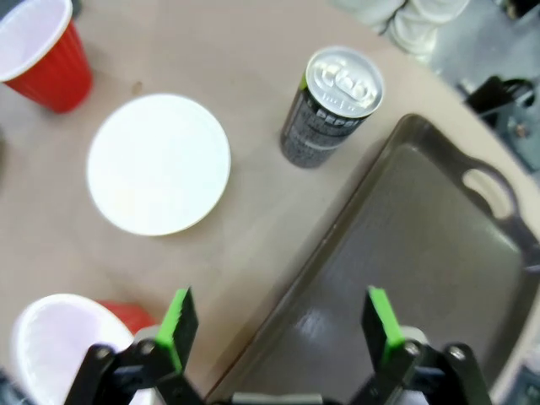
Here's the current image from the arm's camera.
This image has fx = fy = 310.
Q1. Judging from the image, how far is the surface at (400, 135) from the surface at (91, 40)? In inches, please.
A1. It comes to 14.4 inches.

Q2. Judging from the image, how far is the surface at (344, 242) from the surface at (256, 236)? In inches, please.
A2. It comes to 3.1 inches.

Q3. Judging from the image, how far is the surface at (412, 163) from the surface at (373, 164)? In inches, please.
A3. It comes to 2.3 inches.

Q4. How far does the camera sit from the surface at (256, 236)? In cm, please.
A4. Roughly 26.6 centimetres from the viewpoint.

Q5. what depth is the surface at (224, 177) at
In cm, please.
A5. About 22.0 centimetres from the camera.

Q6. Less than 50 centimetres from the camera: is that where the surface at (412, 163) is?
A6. yes

